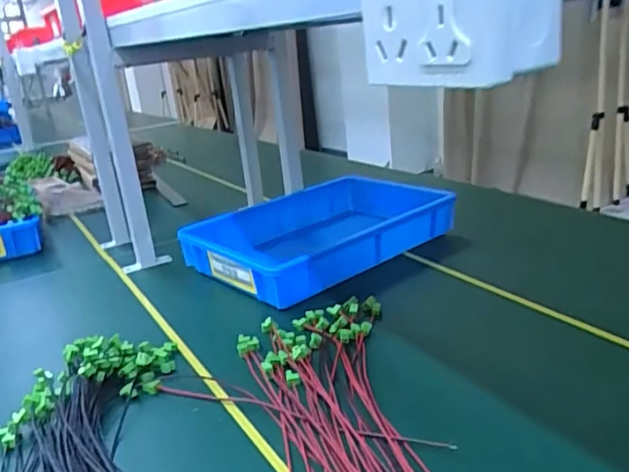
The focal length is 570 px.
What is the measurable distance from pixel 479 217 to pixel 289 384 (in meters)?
0.720

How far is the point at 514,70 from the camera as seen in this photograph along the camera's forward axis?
0.247 metres

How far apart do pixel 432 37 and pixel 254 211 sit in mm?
803

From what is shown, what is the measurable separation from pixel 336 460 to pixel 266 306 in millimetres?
330

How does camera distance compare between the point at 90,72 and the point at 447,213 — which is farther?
the point at 447,213

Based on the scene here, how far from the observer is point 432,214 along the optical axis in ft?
3.259

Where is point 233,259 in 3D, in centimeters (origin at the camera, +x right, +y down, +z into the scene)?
(-12.3, 3.5, 85.7)

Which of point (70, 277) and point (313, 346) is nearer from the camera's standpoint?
point (313, 346)

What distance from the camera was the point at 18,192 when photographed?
107.5 centimetres

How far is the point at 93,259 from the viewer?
3.294ft

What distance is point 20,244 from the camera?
1031mm

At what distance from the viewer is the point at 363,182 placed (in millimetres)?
1139

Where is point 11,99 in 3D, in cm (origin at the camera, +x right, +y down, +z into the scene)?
(-123.1, -55.2, 231.1)

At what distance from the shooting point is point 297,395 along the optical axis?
2.027 feet

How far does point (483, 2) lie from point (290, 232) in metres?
0.878

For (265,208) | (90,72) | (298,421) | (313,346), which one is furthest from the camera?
(265,208)

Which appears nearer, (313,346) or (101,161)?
(313,346)

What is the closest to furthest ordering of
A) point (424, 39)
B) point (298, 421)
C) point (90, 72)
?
point (424, 39) → point (298, 421) → point (90, 72)

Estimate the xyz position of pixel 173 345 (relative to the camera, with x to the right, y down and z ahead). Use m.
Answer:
(-0.180, 0.140, 0.725)

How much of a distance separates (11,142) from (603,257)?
6.065 ft

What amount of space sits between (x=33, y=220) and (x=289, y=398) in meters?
0.671

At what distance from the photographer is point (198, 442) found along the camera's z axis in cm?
57.8

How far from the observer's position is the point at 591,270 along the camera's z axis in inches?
45.38
